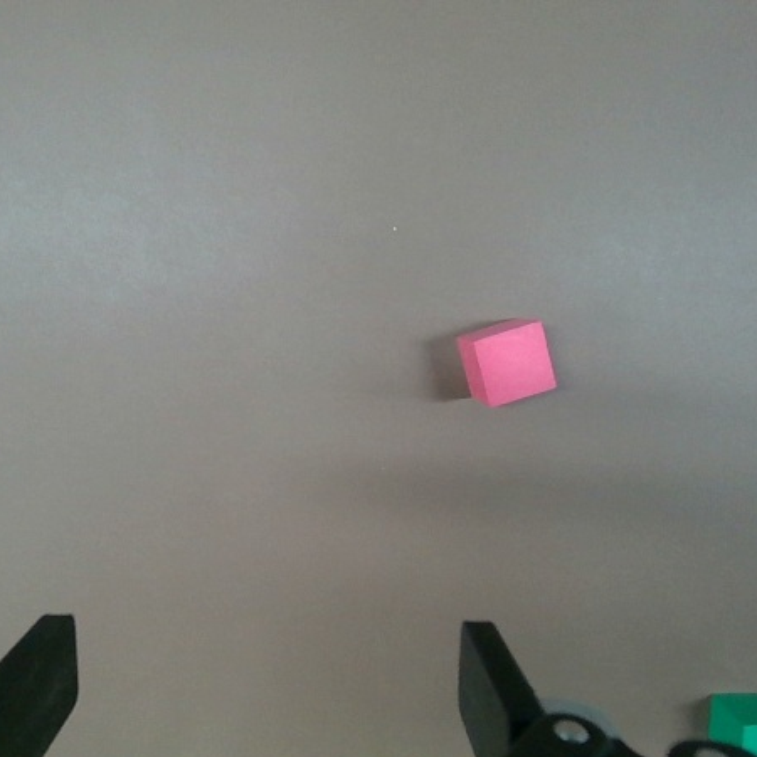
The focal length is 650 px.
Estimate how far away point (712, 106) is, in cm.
56.8
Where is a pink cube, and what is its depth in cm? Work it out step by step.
Position in the image: (503, 357)
Edge pixels: (467, 372), (548, 351)
Size in pixels = √((548 - 467)² + (372 - 351)²) = 84 px
Physical size ≈ 6.9 cm
Distance = focal length × physical size / size in pixels = 650 × 6.9 / 84 = 53.4 cm
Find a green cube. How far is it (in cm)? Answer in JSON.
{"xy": [744, 719], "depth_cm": 63.0}
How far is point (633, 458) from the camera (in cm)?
62.5
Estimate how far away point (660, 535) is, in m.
0.639
